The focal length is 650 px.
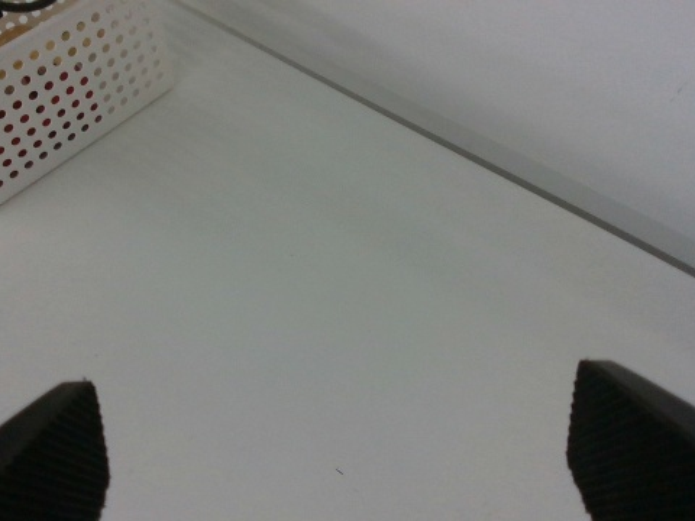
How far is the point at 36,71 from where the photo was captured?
534mm

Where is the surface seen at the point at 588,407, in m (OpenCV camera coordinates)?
(0.040, 0.025, 0.114)

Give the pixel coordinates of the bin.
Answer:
(25, 102)

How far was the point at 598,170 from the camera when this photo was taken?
58.9 centimetres

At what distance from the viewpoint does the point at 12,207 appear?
0.56 meters

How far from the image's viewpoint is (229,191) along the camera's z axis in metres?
0.58

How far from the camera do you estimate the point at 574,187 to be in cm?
61.9

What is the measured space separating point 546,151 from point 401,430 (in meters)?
0.30

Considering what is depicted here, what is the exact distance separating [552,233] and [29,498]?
1.757 feet

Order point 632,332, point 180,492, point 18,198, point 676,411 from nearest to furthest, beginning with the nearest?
point 676,411 < point 180,492 < point 632,332 < point 18,198

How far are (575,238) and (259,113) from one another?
1.021ft

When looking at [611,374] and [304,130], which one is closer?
[611,374]

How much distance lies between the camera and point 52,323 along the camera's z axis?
501 mm

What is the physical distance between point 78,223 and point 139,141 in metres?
0.10

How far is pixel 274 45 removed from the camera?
755 mm

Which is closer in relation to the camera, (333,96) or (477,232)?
(477,232)

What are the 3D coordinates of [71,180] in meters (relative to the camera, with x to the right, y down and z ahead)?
(-0.251, -0.073, 0.581)

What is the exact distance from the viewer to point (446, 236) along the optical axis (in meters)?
0.57
